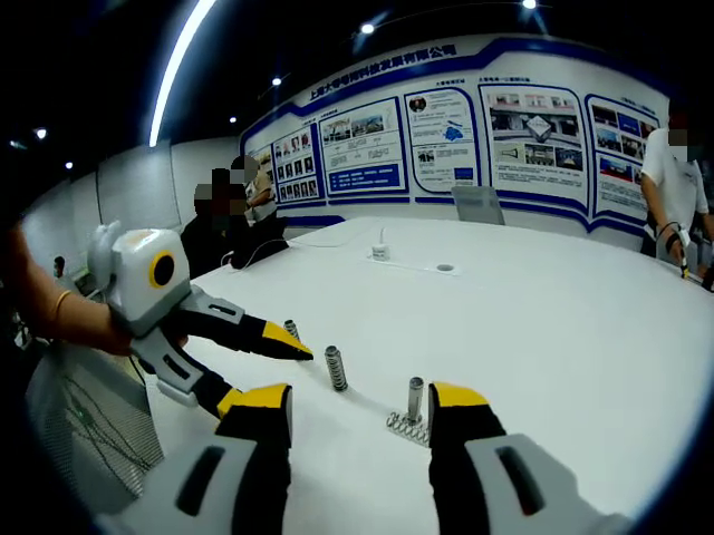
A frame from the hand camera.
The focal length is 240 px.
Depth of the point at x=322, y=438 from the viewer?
17.8cm
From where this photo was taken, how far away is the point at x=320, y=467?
14.8cm
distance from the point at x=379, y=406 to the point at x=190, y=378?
17.5cm
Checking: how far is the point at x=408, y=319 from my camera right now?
35.0cm
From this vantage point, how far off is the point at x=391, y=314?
36.7cm
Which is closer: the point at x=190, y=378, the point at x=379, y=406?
The point at x=190, y=378
